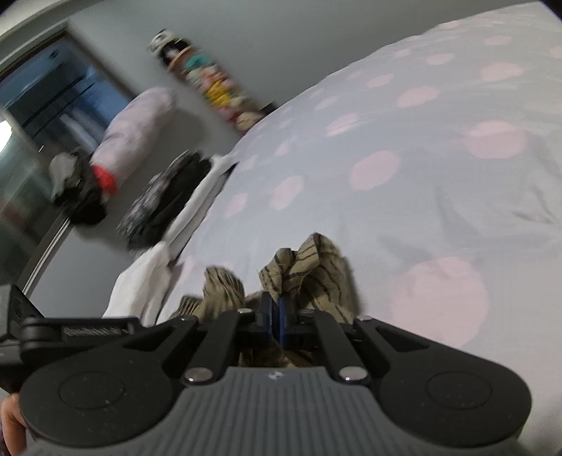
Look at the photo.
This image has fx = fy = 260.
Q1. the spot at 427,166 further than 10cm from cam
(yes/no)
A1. Yes

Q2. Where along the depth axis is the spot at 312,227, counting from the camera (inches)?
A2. The camera is 11.9in from the spot at 312,227.

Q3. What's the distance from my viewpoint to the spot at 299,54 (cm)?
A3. Close to 145.1cm.

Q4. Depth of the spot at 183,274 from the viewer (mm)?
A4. I'd say 486mm.

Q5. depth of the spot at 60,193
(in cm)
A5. That's 106.6cm.

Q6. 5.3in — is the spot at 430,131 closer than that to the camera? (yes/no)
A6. No

